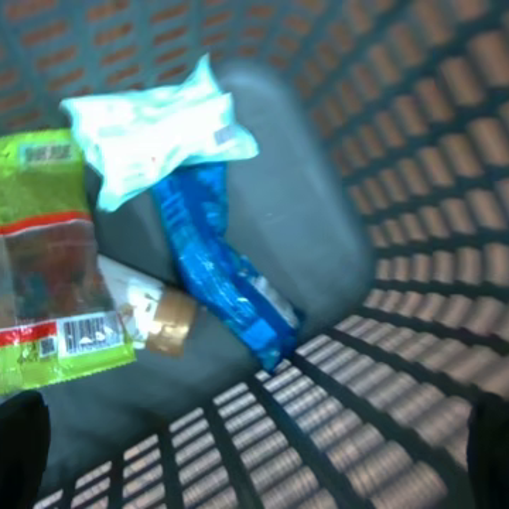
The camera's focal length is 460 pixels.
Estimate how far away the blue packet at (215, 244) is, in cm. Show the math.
Real size ≈ 16.1 cm
Opposite edges: (177, 170), (276, 364)
Apparent size = √((276 - 177)² + (364 - 170)²) = 218 px
Depth = focal length · real size / apparent size = 460 · 16.1 / 218 = 34.0 cm
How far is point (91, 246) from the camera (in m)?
0.303
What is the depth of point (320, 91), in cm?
34.5
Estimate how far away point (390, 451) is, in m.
0.200
